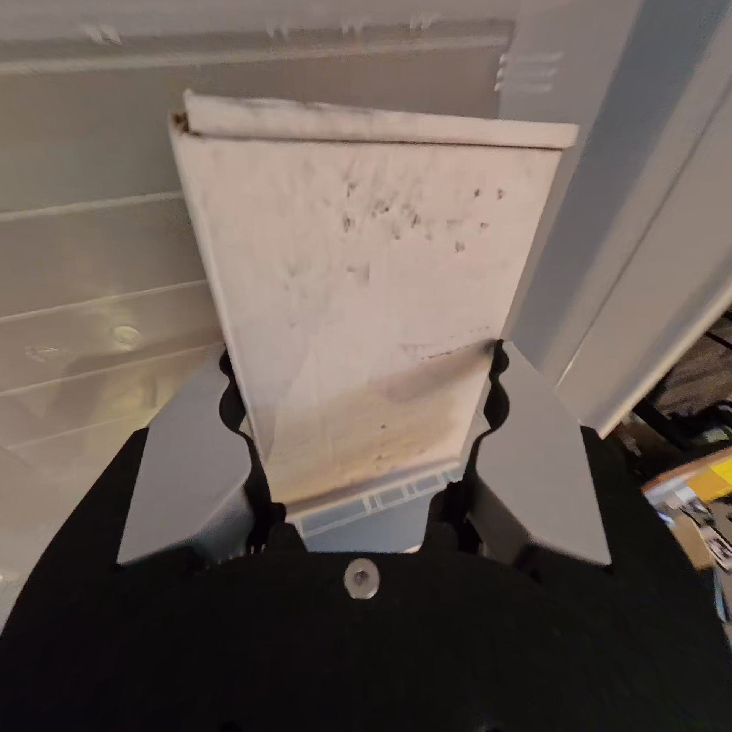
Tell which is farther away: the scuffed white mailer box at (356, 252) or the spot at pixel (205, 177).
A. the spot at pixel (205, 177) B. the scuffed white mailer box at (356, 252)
B. the scuffed white mailer box at (356, 252)
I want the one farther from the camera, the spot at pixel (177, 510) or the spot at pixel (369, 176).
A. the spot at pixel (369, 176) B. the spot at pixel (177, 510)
A. the spot at pixel (369, 176)
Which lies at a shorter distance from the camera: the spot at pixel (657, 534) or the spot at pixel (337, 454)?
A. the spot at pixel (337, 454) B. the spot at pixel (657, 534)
B. the spot at pixel (657, 534)
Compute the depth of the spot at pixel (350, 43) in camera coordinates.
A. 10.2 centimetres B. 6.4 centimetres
A. 10.2 centimetres
